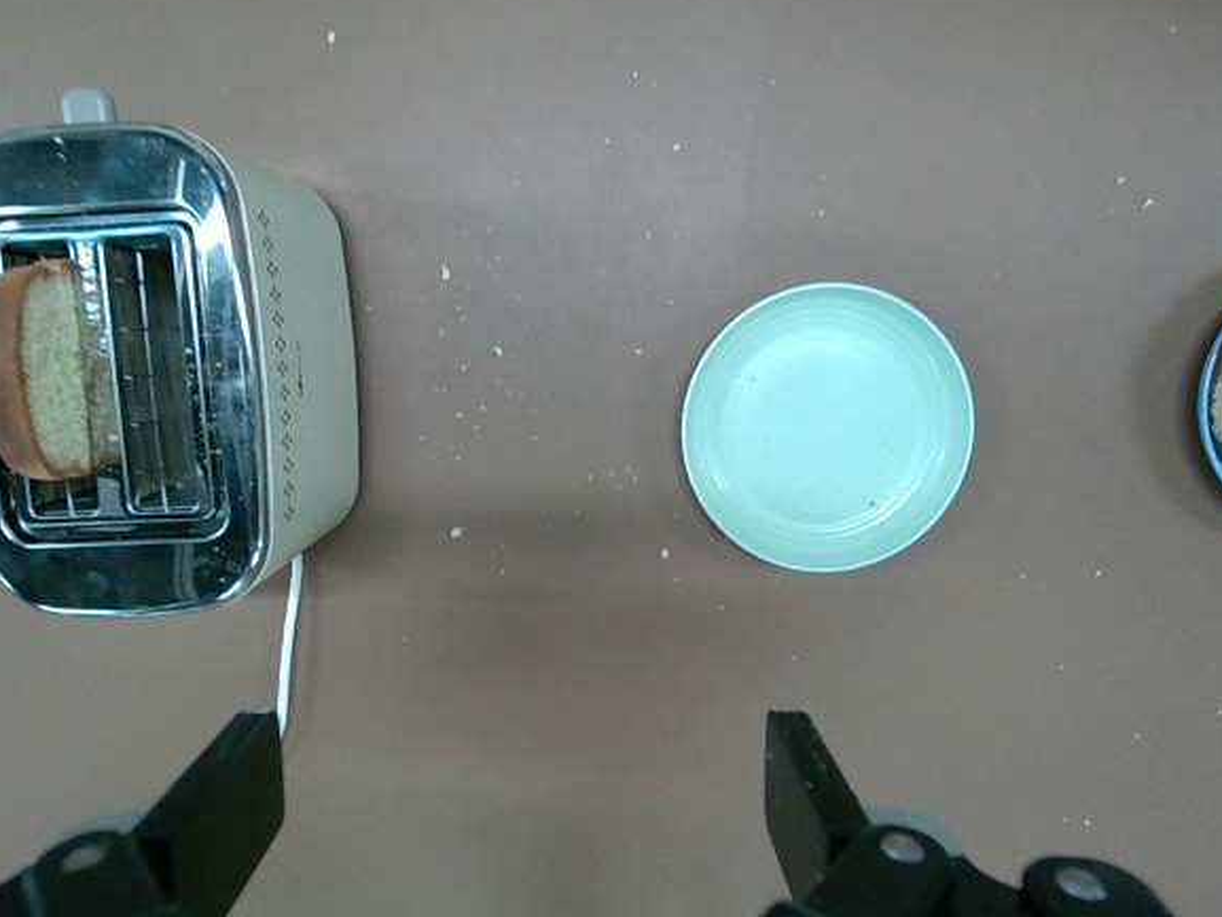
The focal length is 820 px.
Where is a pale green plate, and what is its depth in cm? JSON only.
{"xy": [829, 424], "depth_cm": 57.3}
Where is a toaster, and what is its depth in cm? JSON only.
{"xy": [206, 259], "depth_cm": 39.7}
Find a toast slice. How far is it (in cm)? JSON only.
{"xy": [47, 386], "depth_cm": 37.4}
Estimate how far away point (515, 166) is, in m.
0.564
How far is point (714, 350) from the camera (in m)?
0.561
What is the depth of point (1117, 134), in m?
0.551
